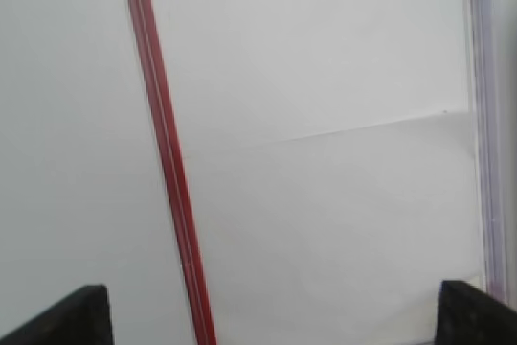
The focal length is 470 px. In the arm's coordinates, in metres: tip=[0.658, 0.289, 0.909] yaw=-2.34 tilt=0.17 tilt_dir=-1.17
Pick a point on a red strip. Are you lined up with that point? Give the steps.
Red strip: at (144, 24)
Spot straight below the gripper: (254, 206)
Error right in the image ≈ -0.052 m
Error up in the image ≈ 0.091 m
Image right, in the arm's axes = (cos(yaw), sin(yaw)) = (cos(-2.34), sin(-2.34)) = (-0.696, -0.718)
Image up, in the arm's axes = (-sin(yaw), cos(yaw)) = (0.718, -0.696)
Move = error right · image right + error up · image up = -0.052 · (-0.696, -0.718) + 0.091 · (0.718, -0.696) = (0.102, -0.026) m
New position = tip + move = (0.658, 0.289) + (0.102, -0.026) = (0.760, 0.263) m
Distance to move = √(0.102² + (-0.026)²) = 0.105 m
Lined up (within 0.02 m)? 0.105 ≥ 0.02, so no
